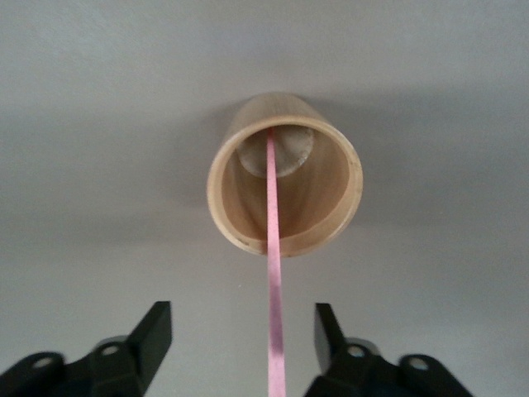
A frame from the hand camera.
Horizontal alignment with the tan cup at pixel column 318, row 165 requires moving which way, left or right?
right

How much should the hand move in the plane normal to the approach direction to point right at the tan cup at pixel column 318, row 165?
right: 0.052 meters, up: 0.076 meters

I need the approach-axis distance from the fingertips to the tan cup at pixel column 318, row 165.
0.092 meters

